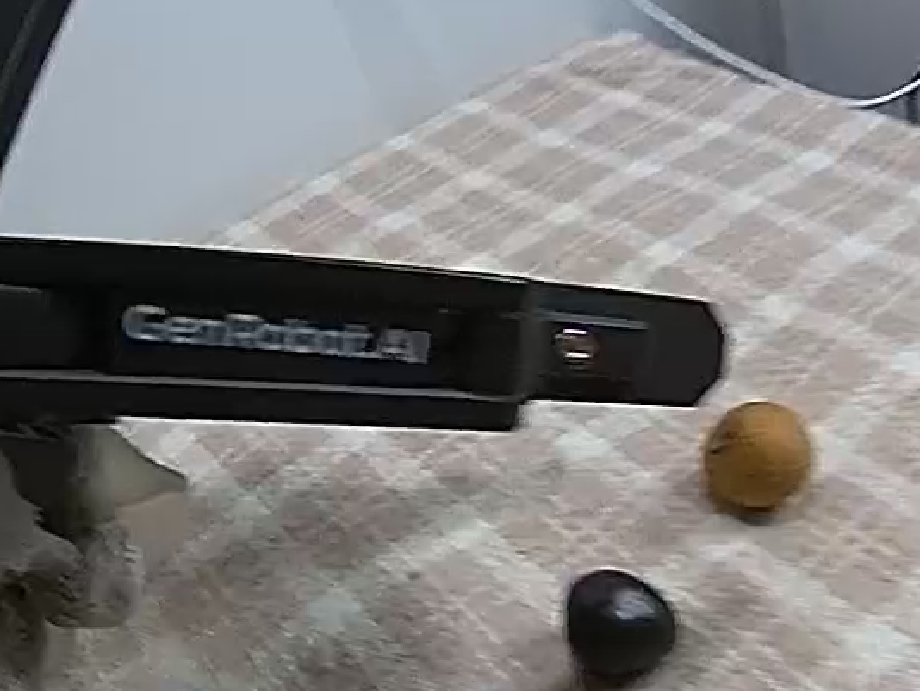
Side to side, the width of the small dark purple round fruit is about 2.3 centimeters.
